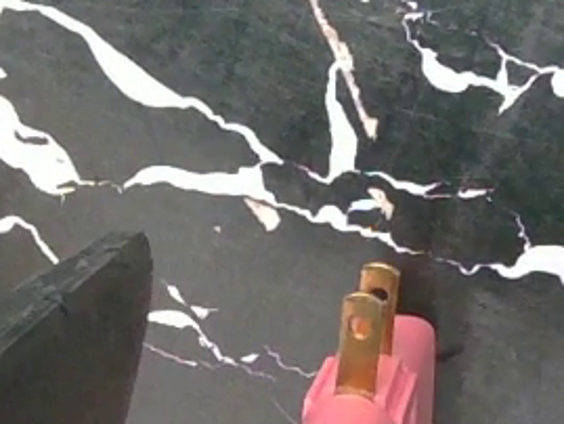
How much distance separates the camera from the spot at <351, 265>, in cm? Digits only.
17.8

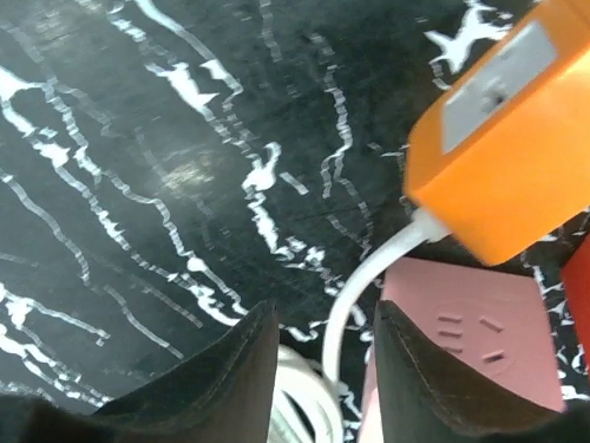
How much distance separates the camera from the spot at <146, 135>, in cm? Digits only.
18.9

